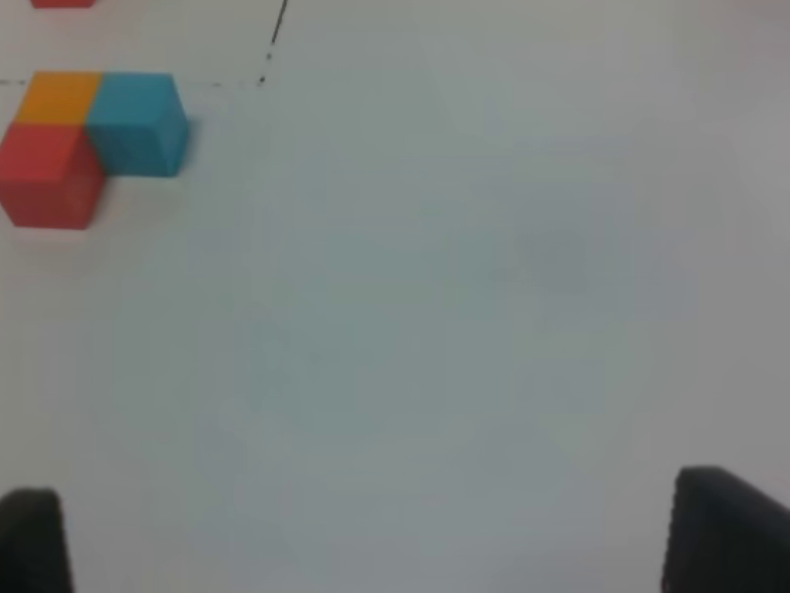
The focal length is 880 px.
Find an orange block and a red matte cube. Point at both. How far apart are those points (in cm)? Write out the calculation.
Orange block: pixel (58, 96), depth ≈ 47.7 cm
Red matte cube: pixel (45, 175), depth ≈ 44.2 cm
Gap across the image ≈ 4.8 cm
Depth gap = 47.7 − 44.2 = 3.5 cm
Total distance = √(gap across the image² + depth gap²) = √(4.8² + 3.5²) = 5.9 cm
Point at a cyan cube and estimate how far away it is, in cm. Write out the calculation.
Position in the image: (135, 123)
Edge pixels: (86, 124), (187, 124)
Apparent span = 187 − 86 = 101 px
Real span ≈ 5.6 cm
Distance from the camera = focal length × real span ÷ apparent span = 880 × 5.6 ÷ 101 = 48.8 cm
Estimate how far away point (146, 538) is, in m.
0.366
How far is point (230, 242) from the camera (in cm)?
45.6
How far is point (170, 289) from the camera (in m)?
0.441
